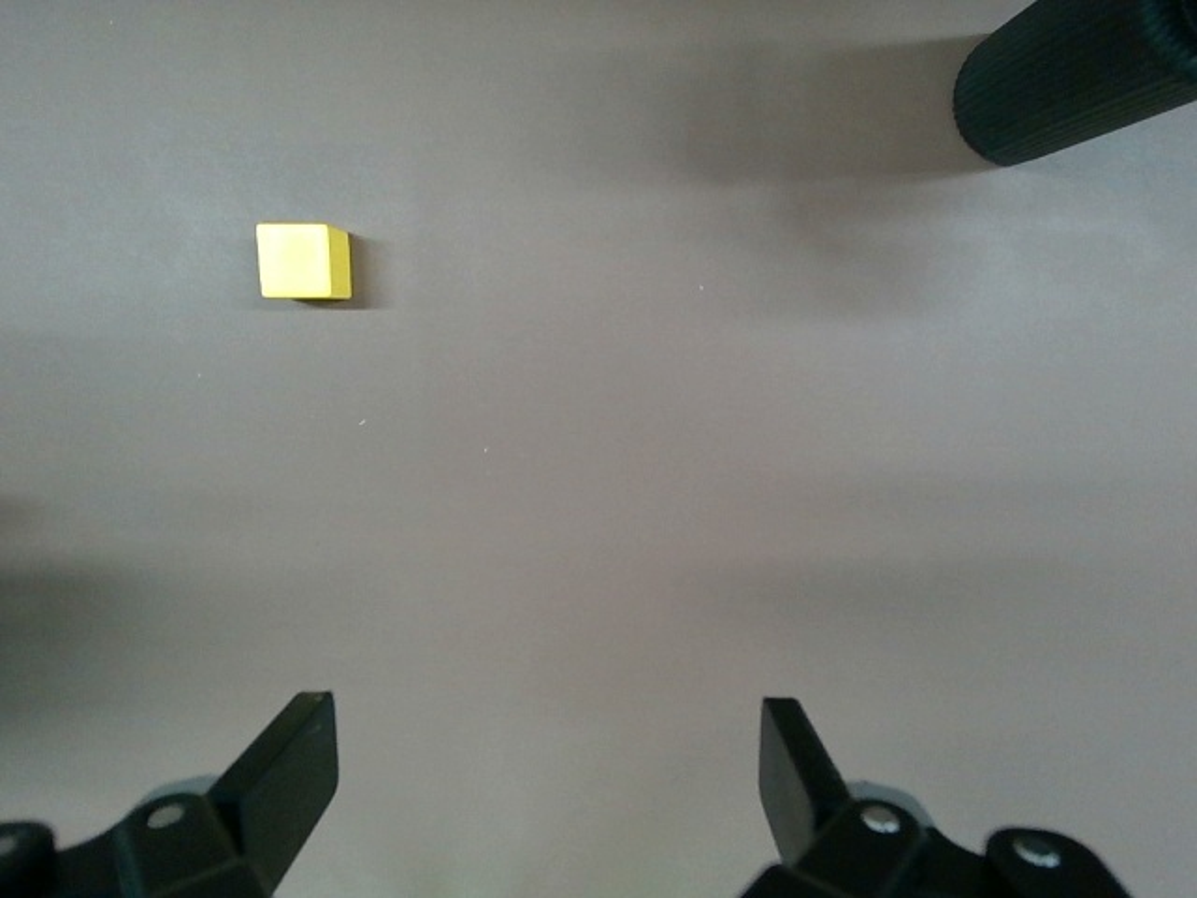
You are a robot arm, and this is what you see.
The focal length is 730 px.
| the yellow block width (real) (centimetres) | 5.9 |
